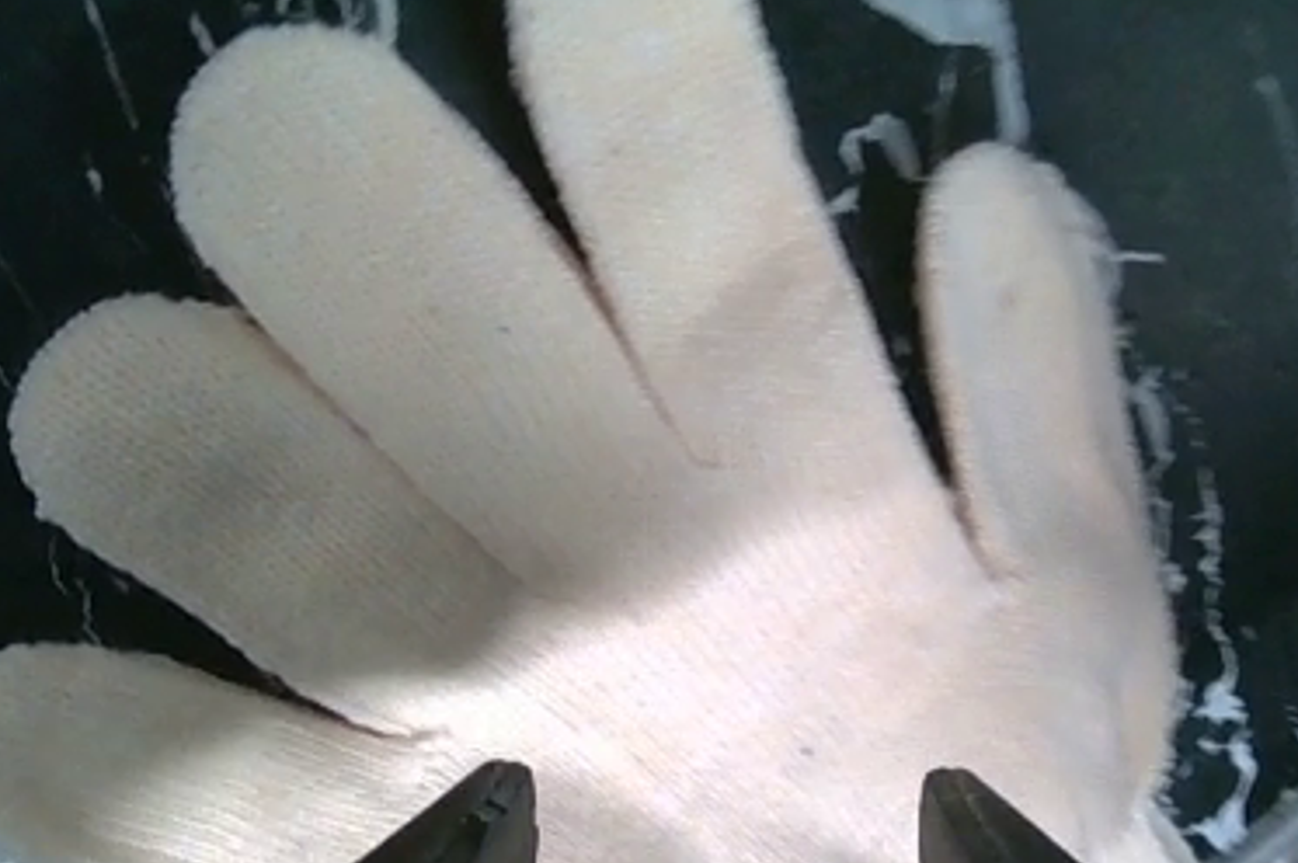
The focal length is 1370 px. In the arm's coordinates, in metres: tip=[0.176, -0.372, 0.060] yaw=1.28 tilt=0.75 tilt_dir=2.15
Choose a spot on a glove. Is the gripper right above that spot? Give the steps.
Glove: at (600, 516)
Spot straight below the gripper: (590, 696)
Offset right in the picture ≈ 0.002 m
Offset up in the picture ≈ 0.024 m
Picture right, in the arm's axes = (cos(yaw), sin(yaw)) = (cos(1.28), sin(1.28)) = (0.287, 0.958)
Picture up, in the arm's axes = (-sin(yaw), cos(yaw)) = (-0.958, 0.287)
Move = offset right × picture right + offset up × picture up = 0.002 × (0.287, 0.958) + 0.024 × (-0.958, 0.287) = (-0.022, 0.009) m
Goal = tip + move = (0.176, -0.372) + (-0.022, 0.009) = (0.154, -0.363) m
Length of the move = √((-0.022)² + 0.009²) = 0.024 m
Lined up (within 0.02 m)? 0.024 ≥ 0.02, so no
